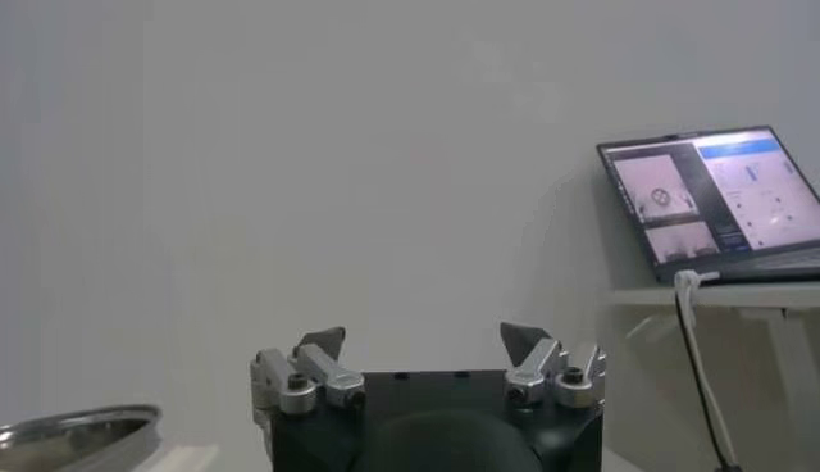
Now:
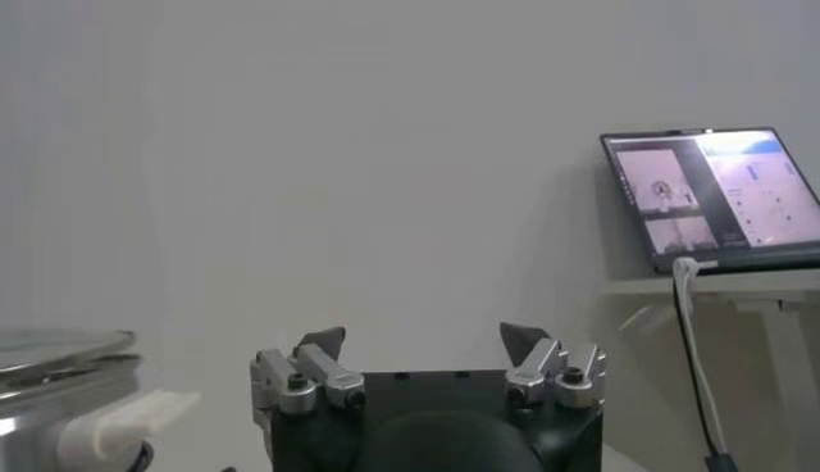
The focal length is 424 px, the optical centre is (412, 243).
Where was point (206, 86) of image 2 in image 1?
[204, 118]
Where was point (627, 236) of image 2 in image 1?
[628, 243]
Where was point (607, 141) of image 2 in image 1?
[604, 151]
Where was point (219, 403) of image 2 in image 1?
[234, 431]
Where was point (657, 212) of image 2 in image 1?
[657, 220]
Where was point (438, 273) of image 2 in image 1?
[443, 291]
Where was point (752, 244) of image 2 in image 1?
[754, 247]
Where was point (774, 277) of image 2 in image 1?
[775, 291]
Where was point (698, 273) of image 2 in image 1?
[700, 285]
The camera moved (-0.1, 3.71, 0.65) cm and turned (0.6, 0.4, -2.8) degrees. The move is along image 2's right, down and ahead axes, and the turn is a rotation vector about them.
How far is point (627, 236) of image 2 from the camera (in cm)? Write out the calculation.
Match in image 1: (628, 243)
Lens distortion: small
Without the rotation = (628, 243) rotated by (-0.6, -0.4, 2.8) degrees = (624, 258)
Parallax in y = 258 - 236 = 22 px
Pixels from centre = 258 - 243 = 15 px
Depth = (focal length * move down - pixels from centre * move ahead) / parallax = (424 * 3.71 - 15 * 0.65) / 22 = (1573.04 - 9.75) / 22 = 1563.29 / 22 = 71.1 cm
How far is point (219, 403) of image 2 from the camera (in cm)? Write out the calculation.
Match in image 1: (234, 431)
Lens distortion: small
Without the rotation = (234, 431) rotated by (-0.6, -0.4, 2.8) degrees = (221, 428)
Parallax in y = 428 - 403 = 25 px
Pixels from centre = 428 - 243 = 185 px
Depth = (focal length * move down - pixels from centre * move ahead) / parallax = (424 * 3.71 - 185 * 0.65) / 25 = (1573.04 - 120.25) / 25 = 1452.79 / 25 = 58.1 cm
